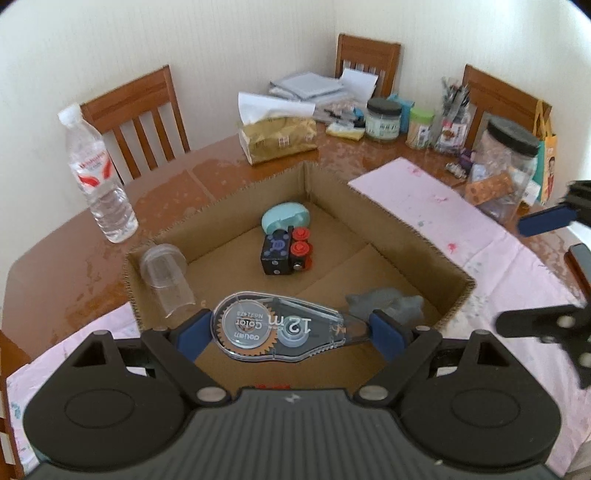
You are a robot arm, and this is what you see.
1. Pick the nearer of point (340,349) and point (390,178).
point (340,349)
2. Determine whether point (143,260) is located at a distance greater than 0.14 m from the camera. Yes or no?
yes
3. How far back from the lens is point (465,292) (metres)?
0.194 m
4. Range to point (300,254) (metres)?
0.278 m
5. Verify: point (222,237) has smaller depth from the camera than point (446,117). Yes or no?
yes
6. Based on this photo, what's the distance between point (340,349) and point (222,237) (metres)?
0.190 m
